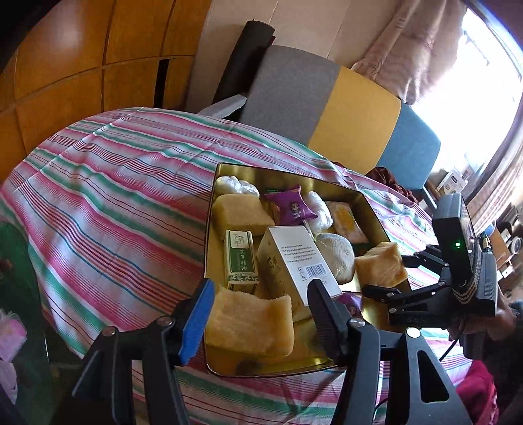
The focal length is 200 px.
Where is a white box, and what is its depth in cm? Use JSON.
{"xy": [289, 259], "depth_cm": 19.8}
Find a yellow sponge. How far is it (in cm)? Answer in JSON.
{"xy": [247, 323], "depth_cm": 15.3}
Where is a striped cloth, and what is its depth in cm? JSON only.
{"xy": [108, 202], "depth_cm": 24.1}
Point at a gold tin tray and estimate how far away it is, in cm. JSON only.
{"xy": [307, 356], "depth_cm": 18.5}
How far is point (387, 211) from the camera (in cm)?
46.1
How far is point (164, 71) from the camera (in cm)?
72.0
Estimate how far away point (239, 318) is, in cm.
15.6
